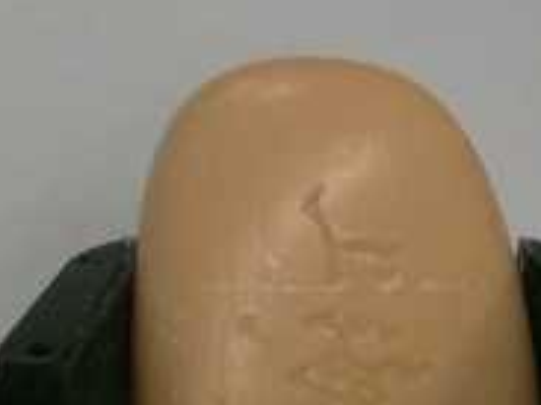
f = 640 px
Which one is more in the foreground, the spot at <373, 282> or the spot at <33, 10>? -> the spot at <373, 282>
i need the depth for the spot at <60, 379>
I need it in centimeters. -> 6.6 cm
How far would I have to move to get from the spot at <33, 10> to the spot at <60, 379> in a straight line? I need it in centimeters. -> 23.4 cm
the depth at the spot at <25, 220>? I need it in centimeters. -> 21.0 cm
How far apart are the spot at <25, 220> and the spot at <373, 282> in real space, point to point? I need it in centimeters. -> 15.8 cm
